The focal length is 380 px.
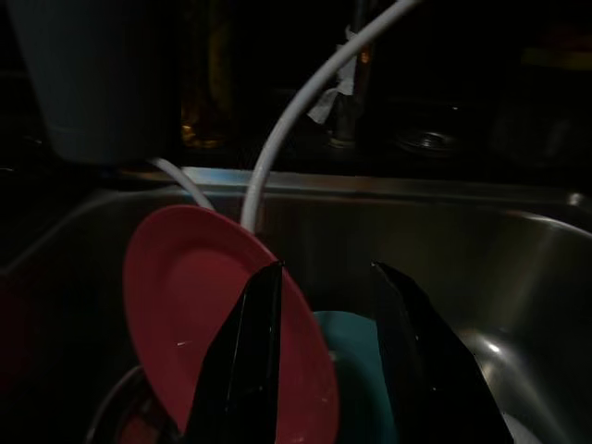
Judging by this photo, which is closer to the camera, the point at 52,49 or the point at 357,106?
the point at 52,49

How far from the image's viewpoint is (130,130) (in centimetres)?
33.5

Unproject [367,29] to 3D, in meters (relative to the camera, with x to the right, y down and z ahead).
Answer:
(0.052, -0.132, 0.262)

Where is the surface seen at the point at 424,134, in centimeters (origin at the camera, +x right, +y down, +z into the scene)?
(15.2, -9.7, 43.5)

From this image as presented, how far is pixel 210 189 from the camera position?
37.0cm

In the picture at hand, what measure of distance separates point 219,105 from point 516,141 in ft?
1.070

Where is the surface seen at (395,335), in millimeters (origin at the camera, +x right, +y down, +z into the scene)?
(23, 27, 86)

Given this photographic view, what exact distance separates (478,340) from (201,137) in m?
0.379

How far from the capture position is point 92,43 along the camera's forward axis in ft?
0.955

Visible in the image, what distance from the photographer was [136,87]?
1.057ft

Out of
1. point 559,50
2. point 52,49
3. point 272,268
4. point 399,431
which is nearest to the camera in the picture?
point 399,431

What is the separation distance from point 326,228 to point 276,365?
32.0cm

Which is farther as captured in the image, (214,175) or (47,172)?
(214,175)

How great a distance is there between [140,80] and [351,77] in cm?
19.5

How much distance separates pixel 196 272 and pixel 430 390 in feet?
0.746

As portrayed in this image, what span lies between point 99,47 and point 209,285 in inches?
8.10

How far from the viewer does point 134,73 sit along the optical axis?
316mm

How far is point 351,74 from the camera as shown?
36.7 centimetres

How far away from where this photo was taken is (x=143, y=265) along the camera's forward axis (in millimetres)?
294

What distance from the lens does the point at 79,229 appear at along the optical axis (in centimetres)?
31.8

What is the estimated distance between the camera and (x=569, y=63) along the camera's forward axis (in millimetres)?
362

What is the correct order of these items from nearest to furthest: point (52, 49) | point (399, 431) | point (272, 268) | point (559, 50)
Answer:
point (399, 431)
point (272, 268)
point (52, 49)
point (559, 50)

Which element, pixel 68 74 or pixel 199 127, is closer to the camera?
pixel 68 74
